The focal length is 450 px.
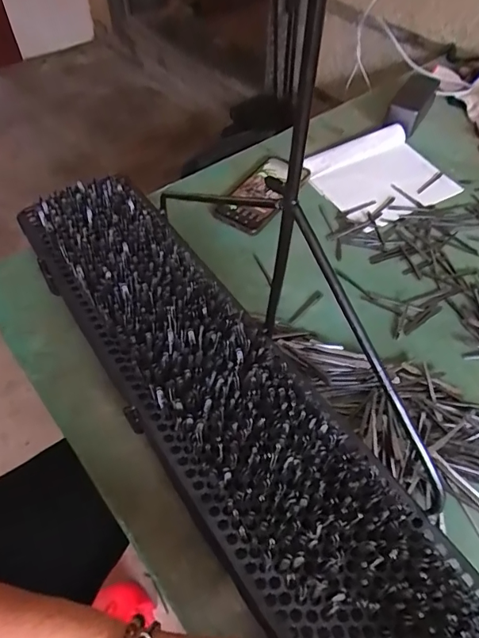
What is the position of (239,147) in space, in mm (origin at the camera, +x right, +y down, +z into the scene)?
(-1, -280, 734)

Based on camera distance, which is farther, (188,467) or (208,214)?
(208,214)

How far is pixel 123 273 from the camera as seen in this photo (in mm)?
464

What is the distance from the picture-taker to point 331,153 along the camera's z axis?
72.9 centimetres

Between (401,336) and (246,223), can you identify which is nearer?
(401,336)

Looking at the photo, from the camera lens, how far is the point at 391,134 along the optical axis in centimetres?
76.3

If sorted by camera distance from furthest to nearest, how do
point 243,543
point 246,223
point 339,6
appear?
point 339,6 → point 246,223 → point 243,543

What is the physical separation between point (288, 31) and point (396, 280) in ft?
2.943

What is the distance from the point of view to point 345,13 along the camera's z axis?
45.42 inches

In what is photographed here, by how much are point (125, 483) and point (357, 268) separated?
386 millimetres

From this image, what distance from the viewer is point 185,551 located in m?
0.388

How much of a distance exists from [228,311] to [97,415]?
0.568 ft

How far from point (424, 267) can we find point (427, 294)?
0.049 meters

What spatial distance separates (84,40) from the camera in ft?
7.552

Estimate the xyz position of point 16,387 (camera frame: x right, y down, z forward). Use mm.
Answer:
(-576, 176, 1162)

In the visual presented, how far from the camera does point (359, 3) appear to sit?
1121mm

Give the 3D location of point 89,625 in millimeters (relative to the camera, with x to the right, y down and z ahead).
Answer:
(-83, 169, 248)

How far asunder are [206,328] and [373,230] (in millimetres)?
336

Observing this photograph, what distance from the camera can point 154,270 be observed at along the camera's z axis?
46.8 centimetres

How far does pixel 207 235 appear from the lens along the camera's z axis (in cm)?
64.0

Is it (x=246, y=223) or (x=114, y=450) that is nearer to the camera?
(x=114, y=450)

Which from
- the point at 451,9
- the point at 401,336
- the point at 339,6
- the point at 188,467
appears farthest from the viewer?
the point at 339,6

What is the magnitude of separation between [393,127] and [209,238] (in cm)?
39.3
